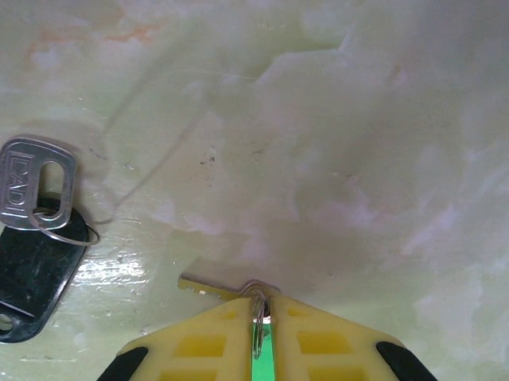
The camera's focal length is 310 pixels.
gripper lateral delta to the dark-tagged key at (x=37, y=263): 6.5 centimeters left.
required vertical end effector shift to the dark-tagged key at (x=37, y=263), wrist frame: 1.5 centimeters up.
